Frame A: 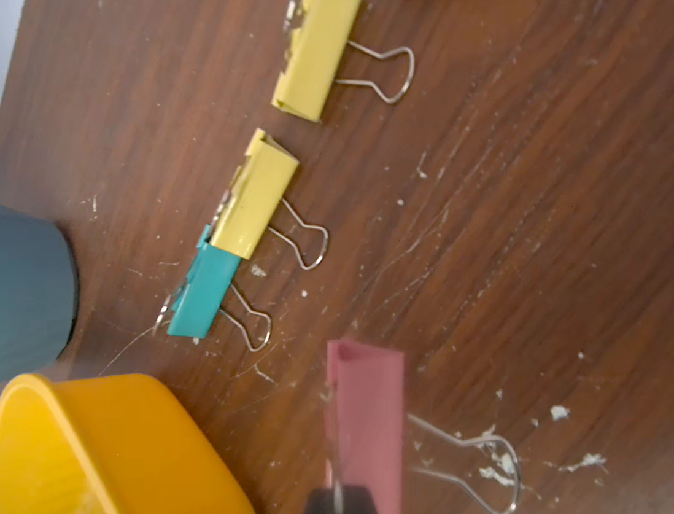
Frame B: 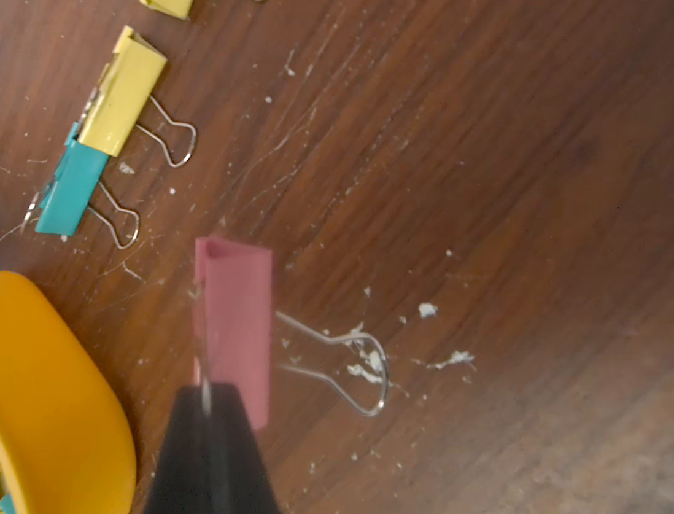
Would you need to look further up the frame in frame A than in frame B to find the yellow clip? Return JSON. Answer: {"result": "no"}
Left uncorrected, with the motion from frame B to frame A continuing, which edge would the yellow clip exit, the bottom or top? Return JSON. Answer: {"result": "bottom"}
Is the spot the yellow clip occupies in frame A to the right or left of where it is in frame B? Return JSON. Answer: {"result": "right"}
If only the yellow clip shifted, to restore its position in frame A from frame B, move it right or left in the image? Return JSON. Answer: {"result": "right"}
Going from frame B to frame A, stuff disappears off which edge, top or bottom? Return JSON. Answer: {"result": "bottom"}
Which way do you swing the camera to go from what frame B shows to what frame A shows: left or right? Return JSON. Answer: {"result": "left"}
